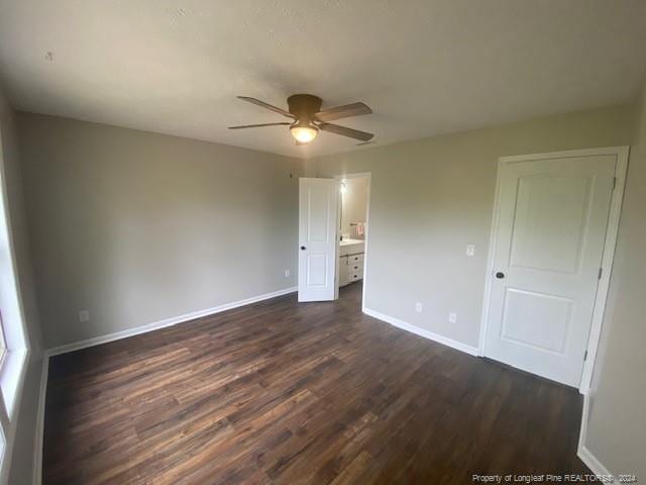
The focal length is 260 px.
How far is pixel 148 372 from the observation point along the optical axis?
2.49m

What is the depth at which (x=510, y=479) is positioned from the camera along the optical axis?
1.56 m

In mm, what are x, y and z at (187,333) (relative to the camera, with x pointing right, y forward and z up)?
(-1666, 3227, -1121)

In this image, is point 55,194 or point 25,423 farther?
point 55,194

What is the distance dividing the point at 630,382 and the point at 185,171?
4257 mm

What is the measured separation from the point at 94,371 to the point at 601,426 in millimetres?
3939

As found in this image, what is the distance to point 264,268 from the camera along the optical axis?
4.38 metres

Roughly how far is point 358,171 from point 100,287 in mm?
3472

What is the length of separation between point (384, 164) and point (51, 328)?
13.6ft

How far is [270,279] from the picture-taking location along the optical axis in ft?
14.7

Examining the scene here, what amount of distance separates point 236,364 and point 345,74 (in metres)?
2.68

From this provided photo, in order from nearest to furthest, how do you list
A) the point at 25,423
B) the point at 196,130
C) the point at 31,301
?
the point at 25,423
the point at 31,301
the point at 196,130

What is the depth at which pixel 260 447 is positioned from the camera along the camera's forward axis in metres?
1.75

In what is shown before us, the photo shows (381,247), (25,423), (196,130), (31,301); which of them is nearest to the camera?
(25,423)

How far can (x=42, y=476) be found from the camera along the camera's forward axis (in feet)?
4.98

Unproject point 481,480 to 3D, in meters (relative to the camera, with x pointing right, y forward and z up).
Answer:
(0.95, 1.56, -1.41)

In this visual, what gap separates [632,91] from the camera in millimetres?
1783

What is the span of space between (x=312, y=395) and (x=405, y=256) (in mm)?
1992

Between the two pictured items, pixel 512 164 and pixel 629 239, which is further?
pixel 512 164

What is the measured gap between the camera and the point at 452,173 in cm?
290

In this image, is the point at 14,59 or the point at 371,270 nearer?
the point at 14,59

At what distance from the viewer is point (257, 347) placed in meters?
2.96

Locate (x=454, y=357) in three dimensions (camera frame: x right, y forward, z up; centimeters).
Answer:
(143, 285, -124)
